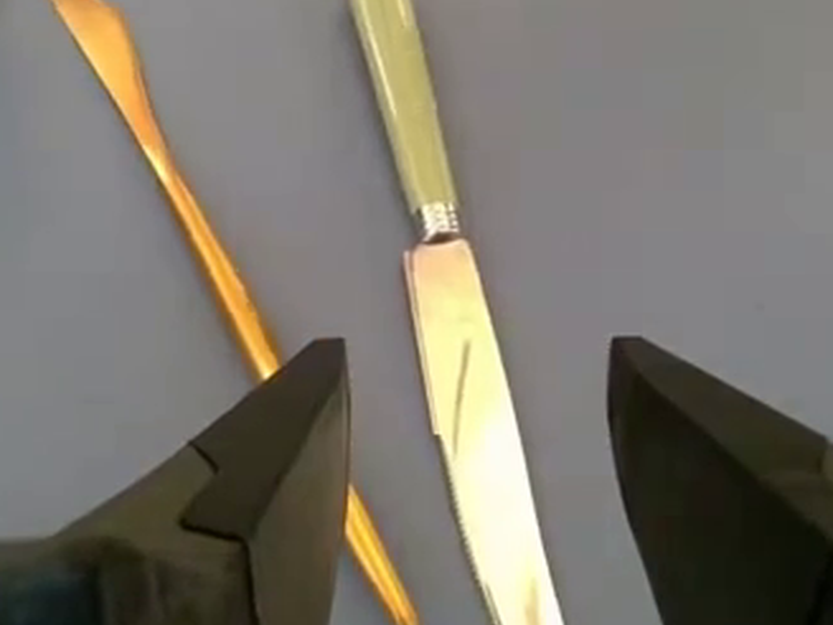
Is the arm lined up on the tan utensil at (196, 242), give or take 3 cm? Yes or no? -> no
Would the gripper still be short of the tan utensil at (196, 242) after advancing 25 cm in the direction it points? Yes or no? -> no
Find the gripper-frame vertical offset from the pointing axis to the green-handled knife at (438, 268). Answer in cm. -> It's 2.8 cm down in the gripper's frame.
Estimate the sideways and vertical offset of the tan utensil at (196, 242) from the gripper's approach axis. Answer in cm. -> It's 6.3 cm left and 2.1 cm down.
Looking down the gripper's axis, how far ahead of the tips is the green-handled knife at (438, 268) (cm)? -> About 10.6 cm along the axis.
